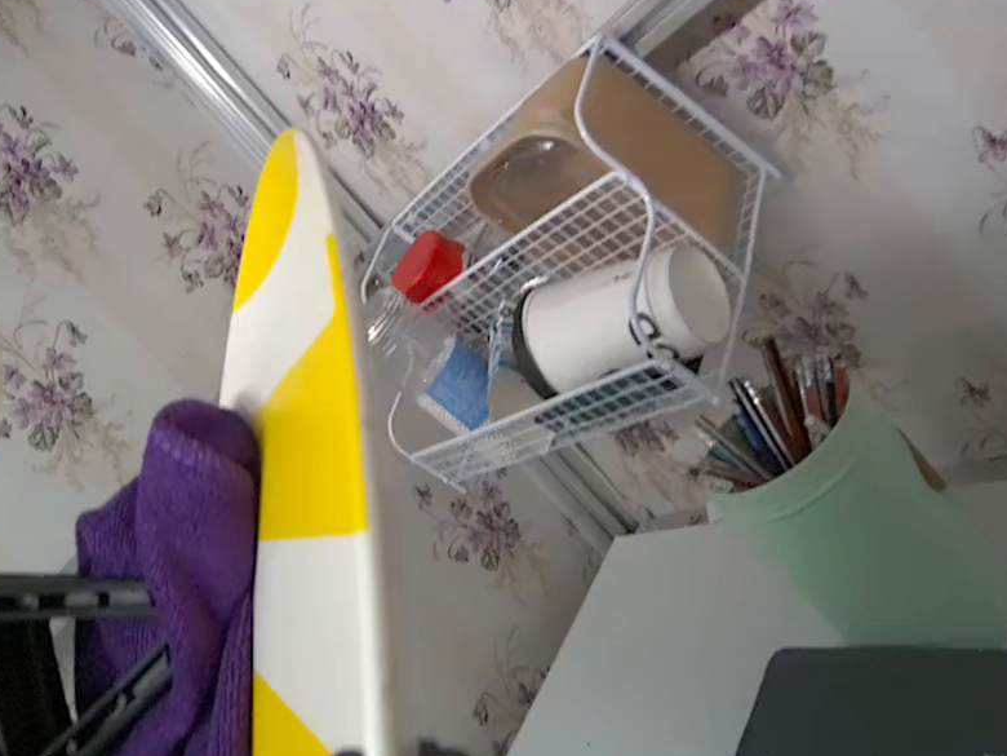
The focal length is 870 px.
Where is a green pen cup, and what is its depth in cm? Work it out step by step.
Position in the image: (895, 567)
Opposite edges: (812, 606), (948, 495)
Size in pixels = sqrt((948 - 812)^2 + (606 - 495)^2) = 176 px
Real size ≈ 10.0 cm
Depth = focal length * real size / size in pixels = 870 * 10.0 / 176 = 49.4 cm
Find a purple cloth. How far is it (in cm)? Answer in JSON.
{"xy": [172, 535], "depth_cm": 23.0}
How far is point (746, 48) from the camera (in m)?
0.583
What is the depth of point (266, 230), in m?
0.216
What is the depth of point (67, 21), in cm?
85.0
